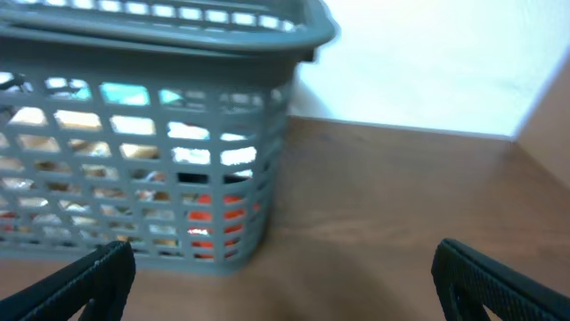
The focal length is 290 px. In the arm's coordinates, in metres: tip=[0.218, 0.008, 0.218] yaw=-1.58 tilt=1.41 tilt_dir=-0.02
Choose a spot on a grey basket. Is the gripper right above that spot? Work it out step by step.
Grey basket: at (145, 93)
Spot straight below the gripper: below the picture
Gap right in the picture ≈ -0.085 m
Gap up in the picture ≈ 0.109 m
Picture right, in the arm's axes = (cos(yaw), sin(yaw)) = (cos(-1.58), sin(-1.58)) = (-0.009, -1.000)
Picture up, in the arm's axes = (-sin(yaw), cos(yaw)) = (1.000, -0.009)
Move = gap right * picture right + gap up * picture up = -0.085 * (-0.009, -1.000) + 0.109 * (1.000, -0.009) = (0.110, 0.084) m
Target = tip + move = (0.218, 0.008) + (0.110, 0.084) = (0.328, 0.092) m
Length of the move = sqrt(0.110^2 + 0.084^2) = 0.138 m
Lined up (within 0.02 m)? 0.138 >= 0.02, so no
